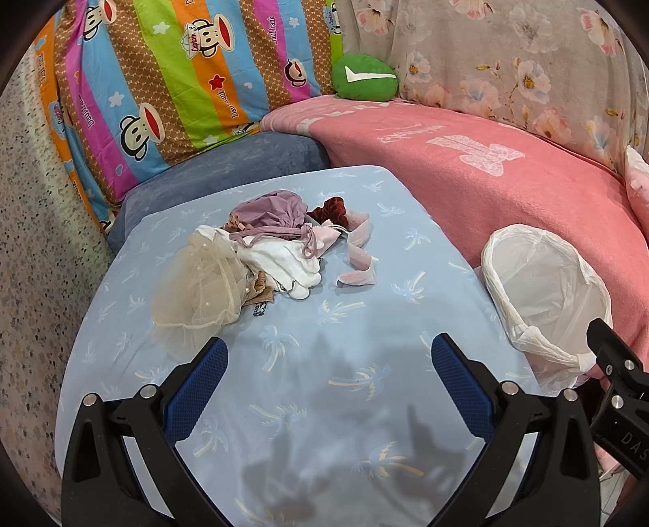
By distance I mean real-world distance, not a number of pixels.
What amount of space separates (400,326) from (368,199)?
10.48 inches

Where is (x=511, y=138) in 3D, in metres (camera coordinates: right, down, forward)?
(0.608, -0.426, 0.592)

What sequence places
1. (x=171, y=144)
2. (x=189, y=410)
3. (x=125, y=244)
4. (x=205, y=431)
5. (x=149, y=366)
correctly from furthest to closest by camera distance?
(x=171, y=144) > (x=125, y=244) > (x=149, y=366) > (x=205, y=431) > (x=189, y=410)

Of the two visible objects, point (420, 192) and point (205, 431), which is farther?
point (420, 192)

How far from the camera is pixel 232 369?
233 mm

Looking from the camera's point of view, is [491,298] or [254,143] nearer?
[491,298]

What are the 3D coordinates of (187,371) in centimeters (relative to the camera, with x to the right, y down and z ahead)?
(-5.3, 4.0, 7.6)

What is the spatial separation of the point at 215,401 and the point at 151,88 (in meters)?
1.020

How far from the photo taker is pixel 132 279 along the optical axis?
0.360m

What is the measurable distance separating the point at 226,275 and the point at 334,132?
634mm

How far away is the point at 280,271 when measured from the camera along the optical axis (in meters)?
0.300

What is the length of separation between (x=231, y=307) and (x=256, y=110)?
1052 mm

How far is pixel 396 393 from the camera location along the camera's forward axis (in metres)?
0.201

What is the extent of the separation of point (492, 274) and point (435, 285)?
77 millimetres

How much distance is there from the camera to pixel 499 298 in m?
0.240

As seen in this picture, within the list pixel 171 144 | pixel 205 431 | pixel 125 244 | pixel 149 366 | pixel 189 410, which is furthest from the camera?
pixel 171 144

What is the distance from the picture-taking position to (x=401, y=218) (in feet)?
1.290

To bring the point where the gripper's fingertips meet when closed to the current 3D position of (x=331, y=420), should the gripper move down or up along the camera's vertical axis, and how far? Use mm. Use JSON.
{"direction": "down", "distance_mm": 102}

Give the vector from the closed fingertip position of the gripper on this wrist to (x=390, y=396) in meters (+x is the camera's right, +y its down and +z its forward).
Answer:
(0.055, 0.085, 0.070)

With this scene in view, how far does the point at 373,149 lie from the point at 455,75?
0.723 m

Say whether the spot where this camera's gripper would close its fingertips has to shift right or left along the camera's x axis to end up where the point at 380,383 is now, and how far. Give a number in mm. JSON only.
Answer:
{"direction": "right", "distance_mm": 47}

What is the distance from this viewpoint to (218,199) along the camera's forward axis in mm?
519

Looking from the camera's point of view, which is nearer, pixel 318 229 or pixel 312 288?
pixel 312 288

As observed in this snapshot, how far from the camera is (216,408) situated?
201mm

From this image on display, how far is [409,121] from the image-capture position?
701 mm

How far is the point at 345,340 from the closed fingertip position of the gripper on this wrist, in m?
0.127

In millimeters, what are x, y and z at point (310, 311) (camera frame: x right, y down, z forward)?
(-23, 52, 280)
